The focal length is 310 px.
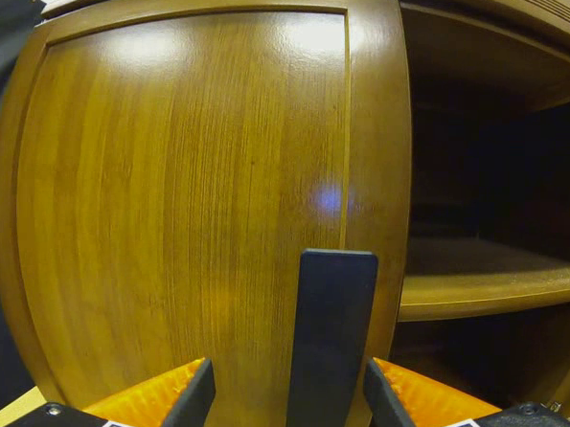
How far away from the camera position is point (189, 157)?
16.0cm

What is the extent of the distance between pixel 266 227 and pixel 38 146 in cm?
18.2

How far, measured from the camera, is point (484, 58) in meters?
0.22

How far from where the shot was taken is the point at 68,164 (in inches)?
6.46

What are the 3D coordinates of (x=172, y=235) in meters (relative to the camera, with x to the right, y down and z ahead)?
(-0.063, 0.014, 0.163)

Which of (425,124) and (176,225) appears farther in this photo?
(425,124)

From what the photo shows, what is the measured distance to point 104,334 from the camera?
17.0cm

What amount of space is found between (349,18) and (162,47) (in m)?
0.12

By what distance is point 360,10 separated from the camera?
147 millimetres

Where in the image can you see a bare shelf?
(506, 280)

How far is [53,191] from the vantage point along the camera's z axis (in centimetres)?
16.6

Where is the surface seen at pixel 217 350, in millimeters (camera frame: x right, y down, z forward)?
(-41, 95, 166)

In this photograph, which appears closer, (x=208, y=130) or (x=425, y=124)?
(x=208, y=130)

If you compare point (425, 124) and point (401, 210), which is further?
point (425, 124)

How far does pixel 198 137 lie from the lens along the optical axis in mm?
159

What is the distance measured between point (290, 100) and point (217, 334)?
157mm

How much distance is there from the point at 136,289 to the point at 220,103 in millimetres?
133

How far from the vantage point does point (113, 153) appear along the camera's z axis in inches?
6.38
